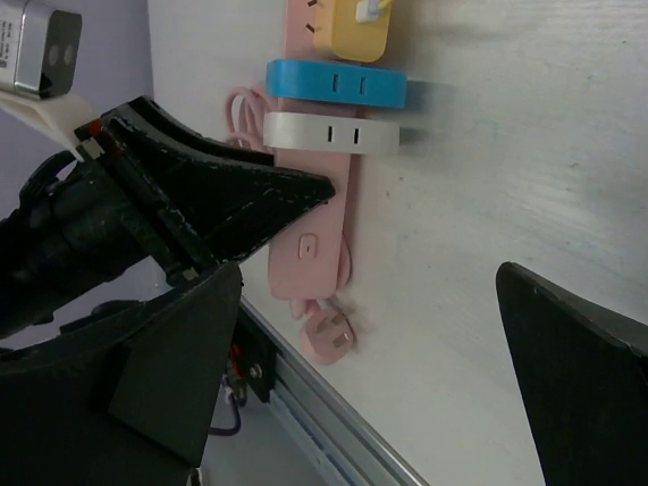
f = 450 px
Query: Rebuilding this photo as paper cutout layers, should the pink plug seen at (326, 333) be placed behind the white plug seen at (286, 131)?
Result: yes
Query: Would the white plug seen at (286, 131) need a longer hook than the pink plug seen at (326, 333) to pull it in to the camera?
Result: no
